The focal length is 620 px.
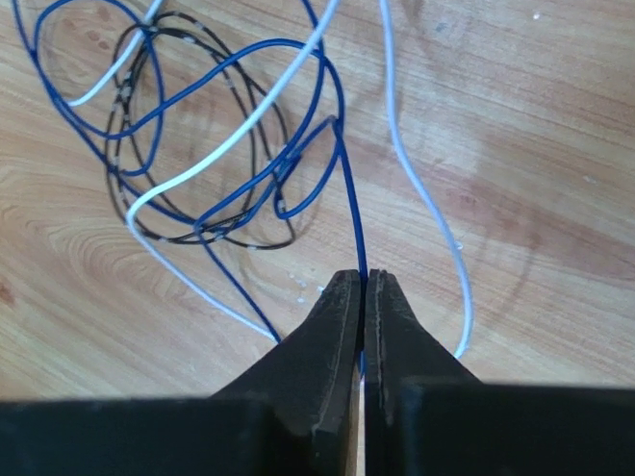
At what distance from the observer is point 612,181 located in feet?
0.515

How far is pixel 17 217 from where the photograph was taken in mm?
296

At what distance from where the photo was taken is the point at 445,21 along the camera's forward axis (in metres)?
0.161

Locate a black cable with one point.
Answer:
(114, 151)

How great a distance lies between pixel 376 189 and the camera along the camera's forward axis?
0.194 metres

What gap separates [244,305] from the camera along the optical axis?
0.807ft

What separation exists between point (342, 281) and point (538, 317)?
0.275 ft

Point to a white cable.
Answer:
(333, 2)

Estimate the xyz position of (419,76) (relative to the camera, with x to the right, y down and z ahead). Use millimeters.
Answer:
(29, -46, 171)

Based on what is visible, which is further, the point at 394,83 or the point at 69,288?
the point at 69,288

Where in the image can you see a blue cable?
(221,68)

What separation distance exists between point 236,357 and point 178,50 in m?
0.125

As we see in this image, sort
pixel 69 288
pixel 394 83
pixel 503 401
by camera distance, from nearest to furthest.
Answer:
pixel 503 401, pixel 394 83, pixel 69 288

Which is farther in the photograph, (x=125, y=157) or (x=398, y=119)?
(x=125, y=157)

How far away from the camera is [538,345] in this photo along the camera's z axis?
18.9 centimetres

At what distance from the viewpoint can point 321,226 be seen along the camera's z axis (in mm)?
211

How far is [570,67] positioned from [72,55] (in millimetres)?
178

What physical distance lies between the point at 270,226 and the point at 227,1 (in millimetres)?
77

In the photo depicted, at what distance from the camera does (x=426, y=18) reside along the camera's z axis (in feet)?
0.535

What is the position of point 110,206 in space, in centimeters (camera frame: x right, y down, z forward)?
(-8.5, -1.3, 26.1)
